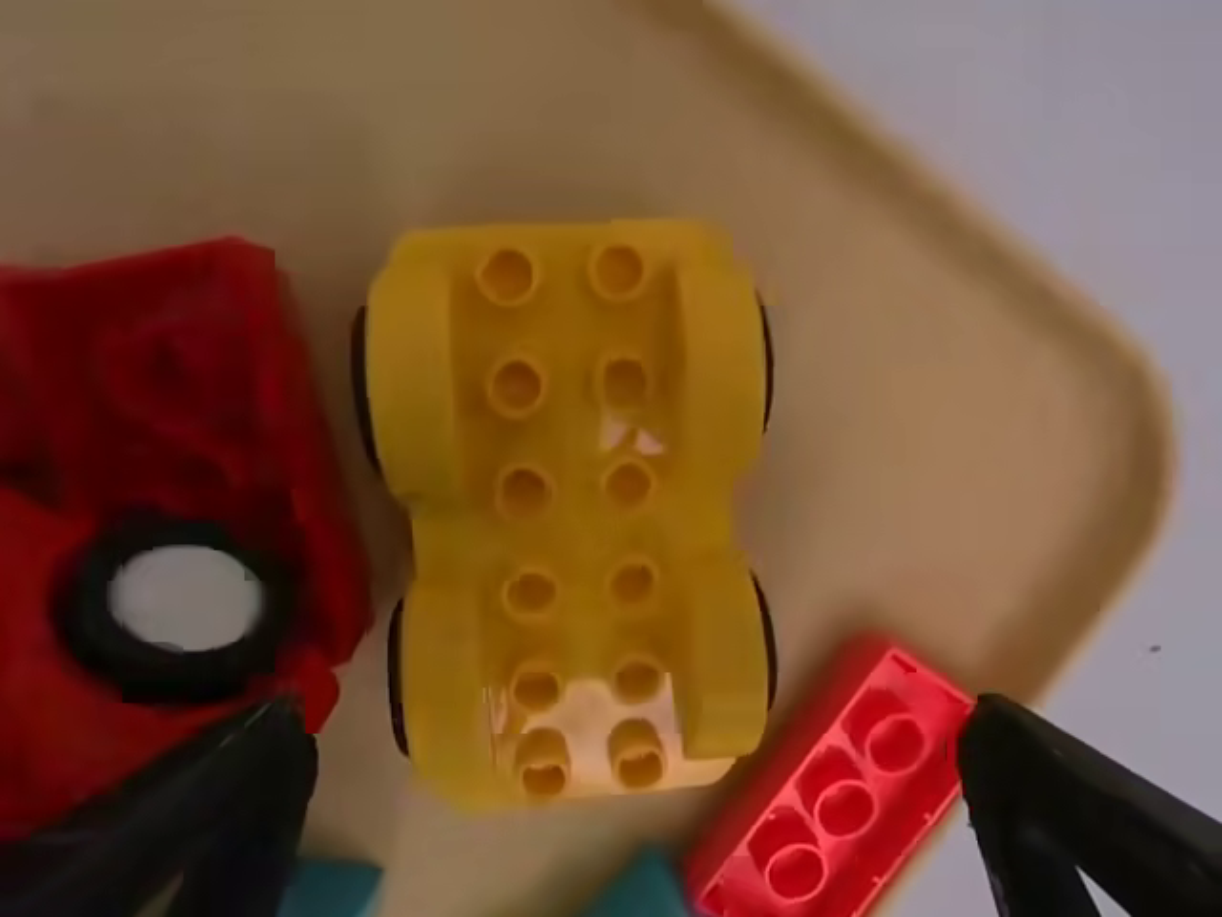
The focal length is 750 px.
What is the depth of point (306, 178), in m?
0.125
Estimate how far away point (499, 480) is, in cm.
11.3
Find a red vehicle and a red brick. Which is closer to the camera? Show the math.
Red vehicle: pixel (172, 495), depth ≈ 11.0 cm
Red brick: pixel (833, 784), depth ≈ 14.4 cm
Depths: 11.0 < 14.4
Answer: red vehicle
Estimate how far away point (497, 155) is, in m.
0.127
